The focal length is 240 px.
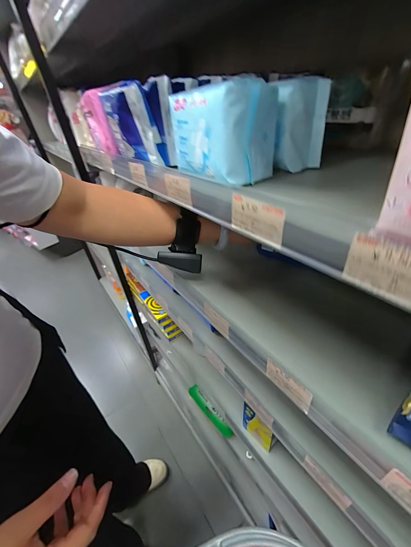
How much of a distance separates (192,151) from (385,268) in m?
0.221

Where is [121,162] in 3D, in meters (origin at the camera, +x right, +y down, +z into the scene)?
(-0.137, -0.182, 0.399)

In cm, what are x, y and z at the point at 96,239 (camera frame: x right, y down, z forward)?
(-15.5, -4.9, 34.7)

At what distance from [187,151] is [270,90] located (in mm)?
100

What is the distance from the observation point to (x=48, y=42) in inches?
17.67

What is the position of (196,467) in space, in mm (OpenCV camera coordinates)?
(-34, 714, 896)

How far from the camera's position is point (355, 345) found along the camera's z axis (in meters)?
0.287

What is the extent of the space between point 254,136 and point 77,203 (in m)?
0.227

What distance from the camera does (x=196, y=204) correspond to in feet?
0.845

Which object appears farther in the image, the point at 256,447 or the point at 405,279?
the point at 256,447

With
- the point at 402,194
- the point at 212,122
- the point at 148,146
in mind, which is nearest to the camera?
the point at 402,194

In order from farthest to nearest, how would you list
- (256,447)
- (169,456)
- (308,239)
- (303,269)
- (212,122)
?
1. (169,456)
2. (256,447)
3. (303,269)
4. (212,122)
5. (308,239)

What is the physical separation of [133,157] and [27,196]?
0.152 m

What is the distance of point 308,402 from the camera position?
241mm

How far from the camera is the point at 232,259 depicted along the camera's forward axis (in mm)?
465

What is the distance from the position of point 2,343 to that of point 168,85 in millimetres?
390

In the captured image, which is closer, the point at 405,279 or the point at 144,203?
the point at 405,279

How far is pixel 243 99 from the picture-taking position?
0.206 m

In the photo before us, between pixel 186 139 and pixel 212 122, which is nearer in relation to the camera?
pixel 212 122

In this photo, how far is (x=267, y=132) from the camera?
0.810 ft

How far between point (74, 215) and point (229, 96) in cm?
22.9

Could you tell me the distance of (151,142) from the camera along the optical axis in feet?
1.050

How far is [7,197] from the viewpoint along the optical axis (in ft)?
0.794
